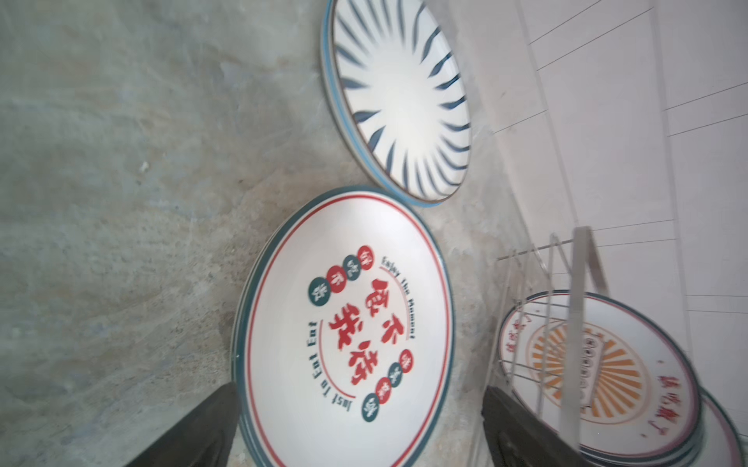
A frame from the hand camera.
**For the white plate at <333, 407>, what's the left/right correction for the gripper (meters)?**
Left: 0.017 meters.

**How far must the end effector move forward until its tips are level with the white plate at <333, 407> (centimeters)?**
5.0 centimeters.

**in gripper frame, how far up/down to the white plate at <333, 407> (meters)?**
Down: 0.078 meters.

